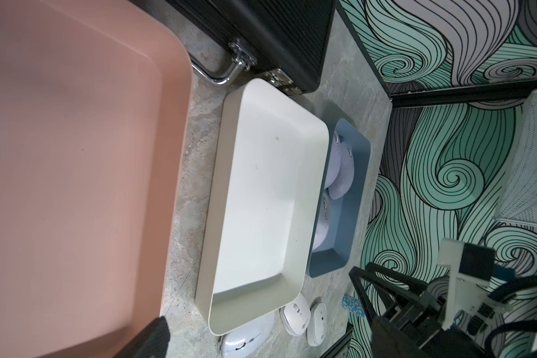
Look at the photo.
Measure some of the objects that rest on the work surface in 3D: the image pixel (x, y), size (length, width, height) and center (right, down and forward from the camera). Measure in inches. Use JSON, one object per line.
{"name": "white tray", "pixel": [271, 153], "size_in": [10.8, 7.4, 1.6], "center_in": [0.0, 1.8, 12.0]}

